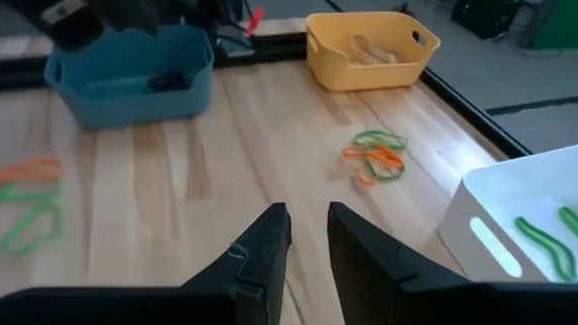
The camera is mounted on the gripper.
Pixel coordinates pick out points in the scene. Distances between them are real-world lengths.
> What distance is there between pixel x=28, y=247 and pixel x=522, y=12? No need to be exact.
143 inches
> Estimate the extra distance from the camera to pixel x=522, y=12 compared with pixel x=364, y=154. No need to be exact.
94 inches
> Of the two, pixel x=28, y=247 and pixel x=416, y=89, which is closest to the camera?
pixel x=28, y=247
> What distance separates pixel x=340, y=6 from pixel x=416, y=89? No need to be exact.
115 inches
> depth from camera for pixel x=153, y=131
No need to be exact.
18 inches
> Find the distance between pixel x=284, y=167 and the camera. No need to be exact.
16 inches
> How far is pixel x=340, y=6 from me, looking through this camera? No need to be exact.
124 inches
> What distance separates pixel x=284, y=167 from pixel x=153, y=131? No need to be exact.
7 inches
